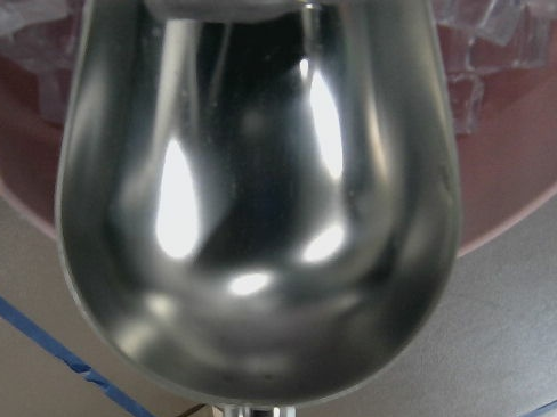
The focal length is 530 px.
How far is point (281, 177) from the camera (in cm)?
9.9
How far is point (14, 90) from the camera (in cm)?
15.6
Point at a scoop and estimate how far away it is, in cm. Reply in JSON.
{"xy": [259, 177], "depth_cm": 9.9}
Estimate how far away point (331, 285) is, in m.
0.104
